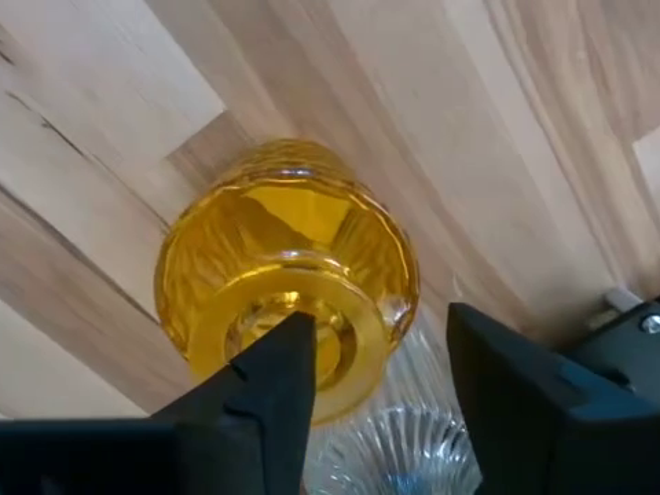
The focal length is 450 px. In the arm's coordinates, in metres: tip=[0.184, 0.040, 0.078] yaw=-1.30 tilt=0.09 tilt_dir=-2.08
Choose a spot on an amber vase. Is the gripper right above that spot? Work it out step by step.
Amber vase: pixel (271, 250)
Spot straight below the gripper: (384, 323)
Offset right in the image ~ -0.028 m
Offset up in the image ~ 0.016 m
Image right, in the arm's axes = (cos(yaw), sin(yaw)) = (cos(-1.30), sin(-1.30)) = (0.267, -0.964)
Image up, in the arm's axes = (-sin(yaw), cos(yaw)) = (0.964, 0.267)
Move = offset right * image right + offset up * image up = -0.028 * (0.267, -0.964) + 0.016 * (0.964, 0.267) = (0.008, 0.031) m
New position = tip + move = (0.184, 0.040) + (0.008, 0.031) = (0.192, 0.071) m
Length of the move = sqrt(0.008**2 + 0.031**2) = 0.032 m
Lined up (within 0.02 m)? 0.032 >= 0.02, so no
